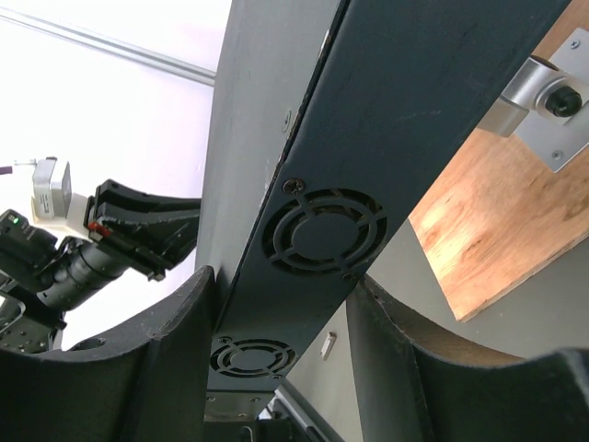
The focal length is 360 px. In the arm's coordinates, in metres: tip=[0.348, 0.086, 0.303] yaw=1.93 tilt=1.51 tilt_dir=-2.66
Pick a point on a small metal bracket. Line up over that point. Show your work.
Small metal bracket: pixel (525, 112)
Spot straight below the gripper: (285, 272)
Offset right in the picture ≈ 0.024 m
Offset up in the picture ≈ 0.189 m
Picture right, in the arm's axes = (cos(yaw), sin(yaw)) = (cos(1.93), sin(1.93)) = (-0.352, 0.936)
Picture up, in the arm's axes = (-sin(yaw), cos(yaw)) = (-0.936, -0.352)
Move = offset right × picture right + offset up × picture up = 0.024 × (-0.352, 0.936) + 0.189 × (-0.936, -0.352) = (-0.185, -0.044) m
Goal = tip + move = (0.348, 0.086) + (-0.185, -0.044) = (0.163, 0.042) m
Length of the move = √((-0.185)² + (-0.044)²) = 0.190 m
Lined up before the move (within 0.02 m)? 0.190 ≥ 0.02, so no
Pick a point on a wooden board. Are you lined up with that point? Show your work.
Wooden board: pixel (498, 216)
Spot straight below the gripper: (285, 272)
Offset right in the picture ≈ -0.062 m, ignoring height (the point only appears right of the landing spot because of the viewpoint)
Offset up in the picture ≈ 0.145 m
Picture right, in the arm's axes = (cos(yaw), sin(yaw)) = (cos(1.93), sin(1.93)) = (-0.352, 0.936)
Picture up, in the arm's axes = (-sin(yaw), cos(yaw)) = (-0.936, -0.352)
Move = offset right × picture right + offset up × picture up = -0.062 × (-0.352, 0.936) + 0.145 × (-0.936, -0.352) = (-0.114, -0.109) m
Goal = tip + move = (0.348, 0.086) + (-0.114, -0.109) = (0.234, -0.023) m
Length of the move = √((-0.114)² + (-0.109)²) = 0.158 m
Lined up (within 0.02 m)? 0.158 ≥ 0.02, so no
